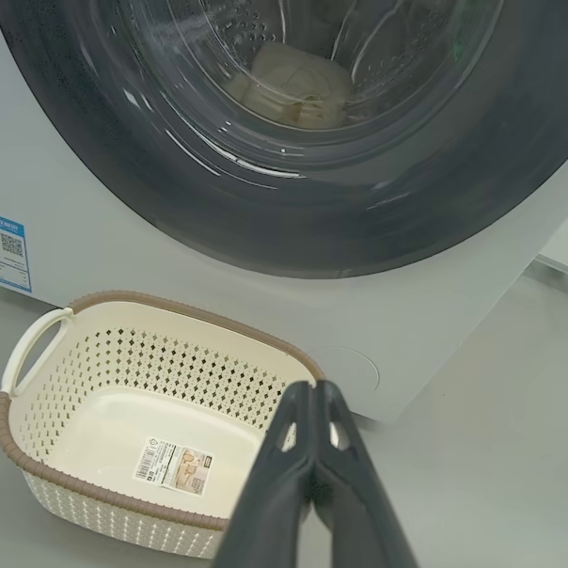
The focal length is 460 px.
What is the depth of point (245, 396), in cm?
57.4
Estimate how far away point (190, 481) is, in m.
0.517
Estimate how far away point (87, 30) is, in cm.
36.1
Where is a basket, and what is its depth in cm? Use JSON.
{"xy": [134, 415], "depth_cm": 55.5}
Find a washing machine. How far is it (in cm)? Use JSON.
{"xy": [306, 165], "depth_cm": 42.2}
